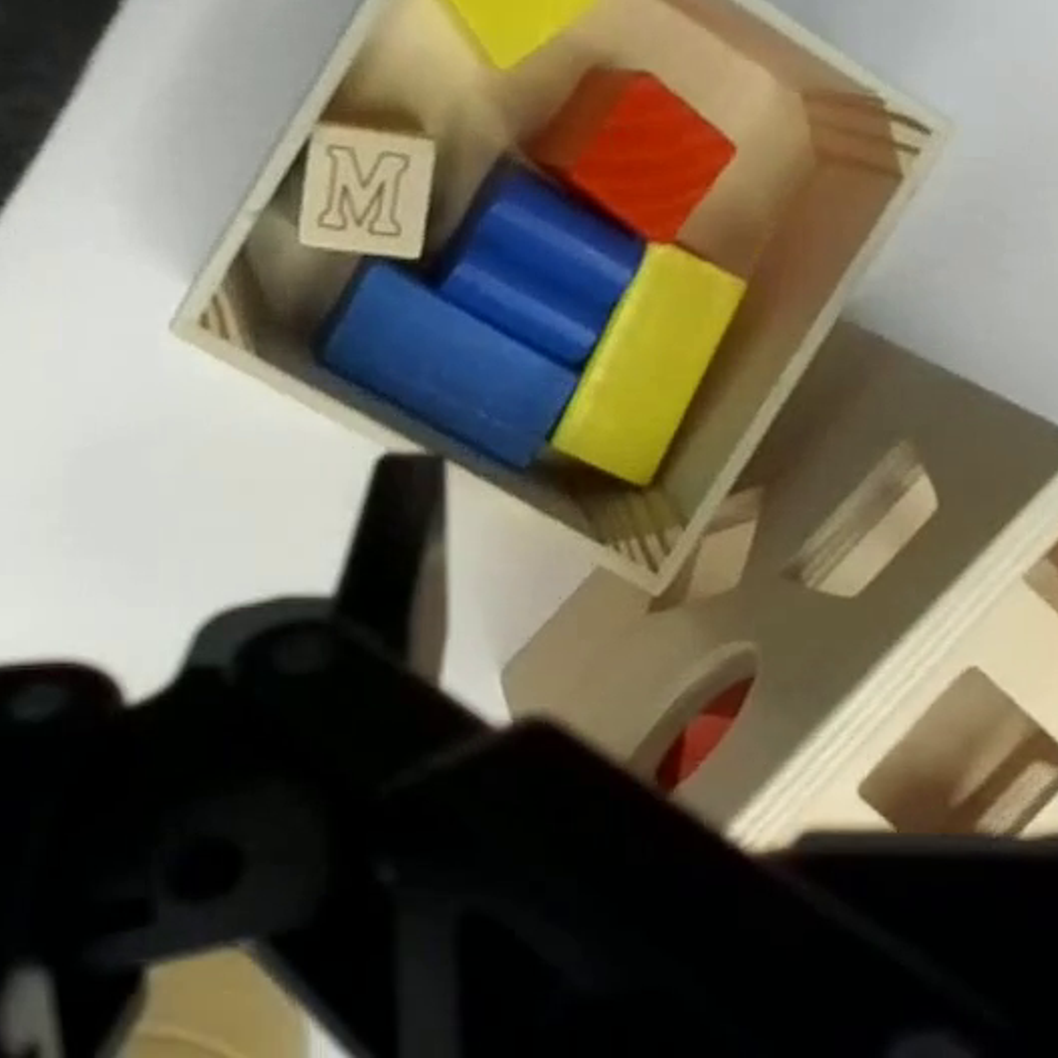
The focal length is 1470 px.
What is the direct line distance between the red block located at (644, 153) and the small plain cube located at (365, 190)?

69 millimeters

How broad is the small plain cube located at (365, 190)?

30 millimeters

